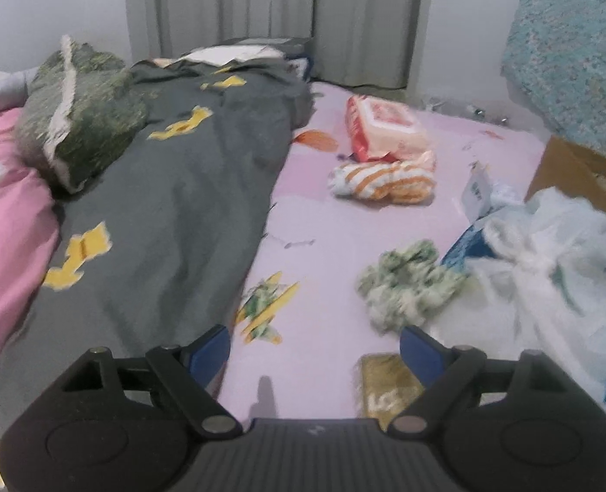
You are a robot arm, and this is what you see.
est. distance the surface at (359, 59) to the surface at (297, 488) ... 2464 mm.
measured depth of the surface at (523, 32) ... 1256 mm.
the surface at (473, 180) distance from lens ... 369 mm.
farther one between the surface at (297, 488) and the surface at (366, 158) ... The surface at (366, 158).
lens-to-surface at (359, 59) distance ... 2038 mm.
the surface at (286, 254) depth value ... 304 mm.
